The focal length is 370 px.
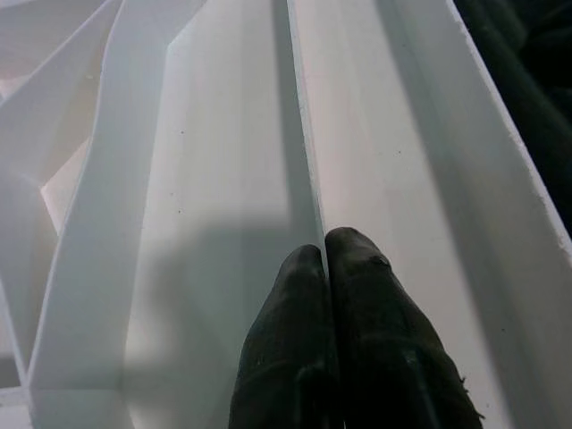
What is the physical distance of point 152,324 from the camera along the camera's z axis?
0.131 metres

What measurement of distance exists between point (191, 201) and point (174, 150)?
2.4cm

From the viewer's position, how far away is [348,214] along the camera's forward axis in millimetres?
123

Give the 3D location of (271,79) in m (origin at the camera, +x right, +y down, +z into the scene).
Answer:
(-0.010, -0.070, 0.189)

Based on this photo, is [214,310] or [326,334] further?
[214,310]

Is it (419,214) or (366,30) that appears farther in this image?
(366,30)

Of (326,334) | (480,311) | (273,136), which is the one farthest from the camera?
(273,136)

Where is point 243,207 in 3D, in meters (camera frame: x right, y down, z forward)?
(-0.019, -0.002, 0.146)

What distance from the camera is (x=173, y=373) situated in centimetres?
11.6

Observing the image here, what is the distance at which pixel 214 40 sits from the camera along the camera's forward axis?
20.2 cm

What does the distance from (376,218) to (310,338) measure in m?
0.071

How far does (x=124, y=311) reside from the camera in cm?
12.9

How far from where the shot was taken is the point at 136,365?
0.400 feet

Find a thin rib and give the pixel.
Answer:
[304, 118]

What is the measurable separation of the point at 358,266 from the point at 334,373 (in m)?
0.021

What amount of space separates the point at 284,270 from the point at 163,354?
0.221ft

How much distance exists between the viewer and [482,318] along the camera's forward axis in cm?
10.5

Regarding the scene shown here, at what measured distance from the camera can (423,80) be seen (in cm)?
15.0
